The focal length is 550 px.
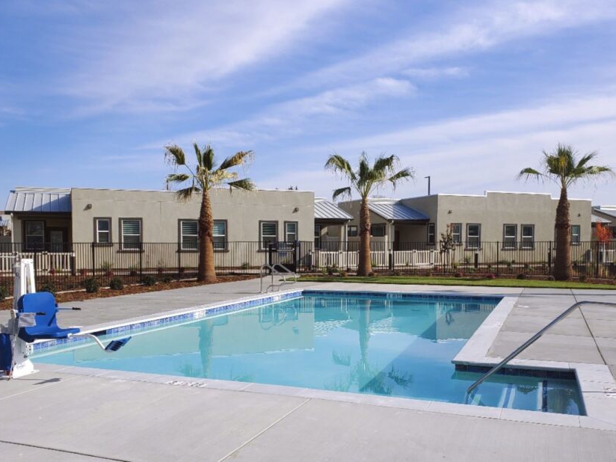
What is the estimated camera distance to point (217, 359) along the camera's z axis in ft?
32.3

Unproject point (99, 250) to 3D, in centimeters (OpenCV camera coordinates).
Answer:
(-930, 88, 2455)

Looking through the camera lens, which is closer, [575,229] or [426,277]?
[426,277]

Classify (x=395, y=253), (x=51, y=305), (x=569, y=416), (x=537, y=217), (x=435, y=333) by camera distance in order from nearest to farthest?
(x=569, y=416) < (x=51, y=305) < (x=435, y=333) < (x=395, y=253) < (x=537, y=217)

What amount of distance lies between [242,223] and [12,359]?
67.3 ft

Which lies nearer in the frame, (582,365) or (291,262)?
(582,365)

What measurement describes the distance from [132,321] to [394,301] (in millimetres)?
8445

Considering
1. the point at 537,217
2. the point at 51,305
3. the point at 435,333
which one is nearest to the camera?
the point at 51,305

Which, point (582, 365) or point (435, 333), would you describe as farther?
point (435, 333)

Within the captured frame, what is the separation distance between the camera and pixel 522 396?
22.6 feet

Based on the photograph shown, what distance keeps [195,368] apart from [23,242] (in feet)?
65.7

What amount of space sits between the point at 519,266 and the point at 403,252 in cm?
717

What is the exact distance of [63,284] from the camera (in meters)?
18.8

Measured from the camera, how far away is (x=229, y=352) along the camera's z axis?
10.4 meters

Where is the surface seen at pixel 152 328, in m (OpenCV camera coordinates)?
(-3.32, 2.09, 11.80)

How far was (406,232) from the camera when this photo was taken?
112 feet

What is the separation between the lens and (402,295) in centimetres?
1787

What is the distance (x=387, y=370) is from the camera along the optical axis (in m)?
8.98

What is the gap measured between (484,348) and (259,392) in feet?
13.6

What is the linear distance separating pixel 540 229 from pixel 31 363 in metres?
32.6

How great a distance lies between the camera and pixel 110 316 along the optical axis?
1218cm

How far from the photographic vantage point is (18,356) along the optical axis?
6686 millimetres

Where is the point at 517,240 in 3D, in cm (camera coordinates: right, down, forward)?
(1270, 57, 3360)
